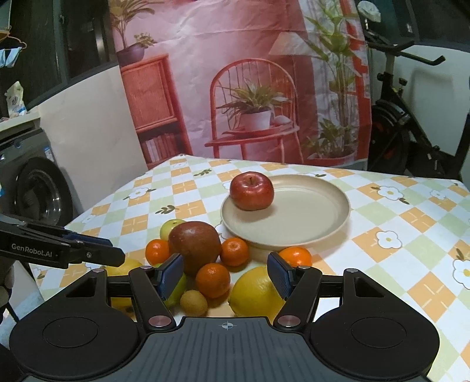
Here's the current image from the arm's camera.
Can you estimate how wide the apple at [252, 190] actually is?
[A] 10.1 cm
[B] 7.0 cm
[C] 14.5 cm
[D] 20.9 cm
[B] 7.0 cm
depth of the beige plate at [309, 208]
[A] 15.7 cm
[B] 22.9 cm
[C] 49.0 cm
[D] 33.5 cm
[D] 33.5 cm
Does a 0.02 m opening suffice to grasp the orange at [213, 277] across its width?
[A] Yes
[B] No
[B] No
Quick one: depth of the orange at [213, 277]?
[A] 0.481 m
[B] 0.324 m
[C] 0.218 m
[C] 0.218 m
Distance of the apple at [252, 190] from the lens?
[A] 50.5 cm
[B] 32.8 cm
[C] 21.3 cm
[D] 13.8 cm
[B] 32.8 cm
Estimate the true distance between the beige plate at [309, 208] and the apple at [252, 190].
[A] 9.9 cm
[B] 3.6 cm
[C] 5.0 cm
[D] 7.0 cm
[A] 9.9 cm
